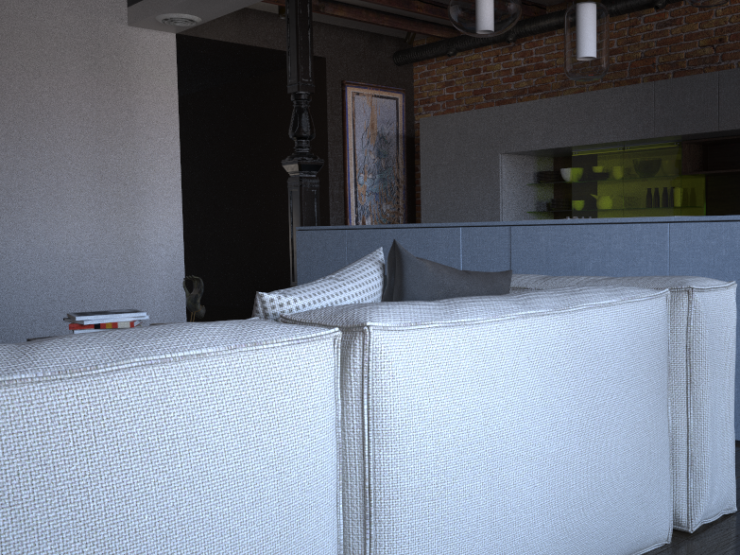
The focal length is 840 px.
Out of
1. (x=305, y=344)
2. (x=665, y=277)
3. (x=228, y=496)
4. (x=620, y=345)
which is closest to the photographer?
(x=228, y=496)

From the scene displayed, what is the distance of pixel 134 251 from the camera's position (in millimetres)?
6670

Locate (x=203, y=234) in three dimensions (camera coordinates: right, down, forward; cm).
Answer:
(-190, -50, 970)

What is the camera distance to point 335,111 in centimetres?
790

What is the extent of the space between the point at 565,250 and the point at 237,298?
6114mm

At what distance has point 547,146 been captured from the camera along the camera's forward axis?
643cm

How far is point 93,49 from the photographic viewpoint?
6.42 meters

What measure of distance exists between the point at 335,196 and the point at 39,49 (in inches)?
112

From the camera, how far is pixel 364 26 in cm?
796

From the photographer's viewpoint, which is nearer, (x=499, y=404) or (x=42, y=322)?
(x=499, y=404)

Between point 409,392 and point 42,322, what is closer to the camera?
point 409,392

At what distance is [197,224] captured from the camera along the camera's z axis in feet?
32.1

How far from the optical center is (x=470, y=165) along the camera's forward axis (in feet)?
23.1

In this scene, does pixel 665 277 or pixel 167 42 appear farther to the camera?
pixel 167 42

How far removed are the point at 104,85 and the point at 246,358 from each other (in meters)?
5.73

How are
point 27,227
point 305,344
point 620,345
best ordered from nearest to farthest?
point 305,344 → point 620,345 → point 27,227

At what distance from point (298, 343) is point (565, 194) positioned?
6.15m

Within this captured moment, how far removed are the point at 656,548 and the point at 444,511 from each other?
0.84m

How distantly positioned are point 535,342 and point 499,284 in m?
0.44

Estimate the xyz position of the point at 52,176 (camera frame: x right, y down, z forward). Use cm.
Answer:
(-231, -73, 625)

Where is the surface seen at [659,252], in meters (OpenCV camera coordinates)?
(1.13, -0.10, 3.22)

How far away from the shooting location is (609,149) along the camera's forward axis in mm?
6394

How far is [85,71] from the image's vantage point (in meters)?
6.39
